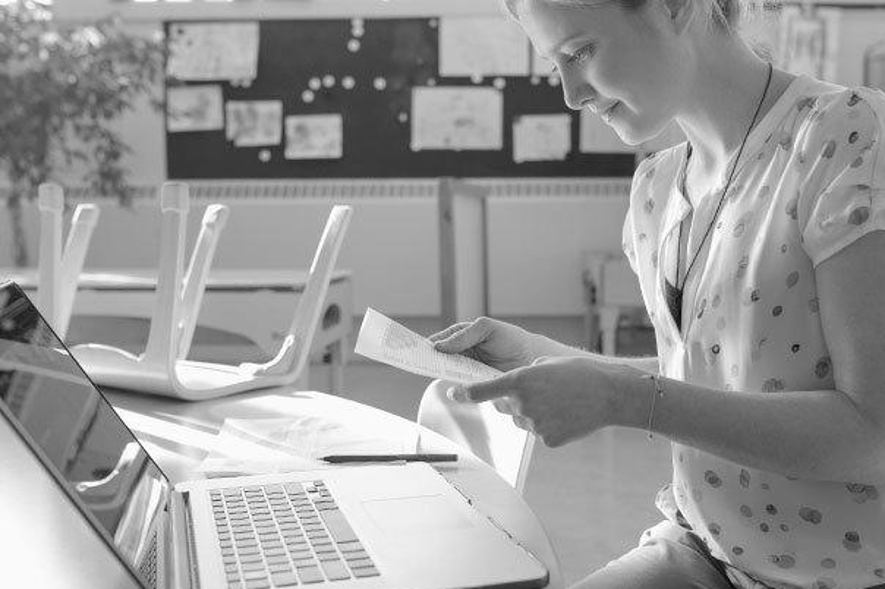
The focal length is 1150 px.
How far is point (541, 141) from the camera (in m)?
5.05
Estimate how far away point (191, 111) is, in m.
5.07
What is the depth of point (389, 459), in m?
1.02
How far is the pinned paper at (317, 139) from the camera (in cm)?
505.1
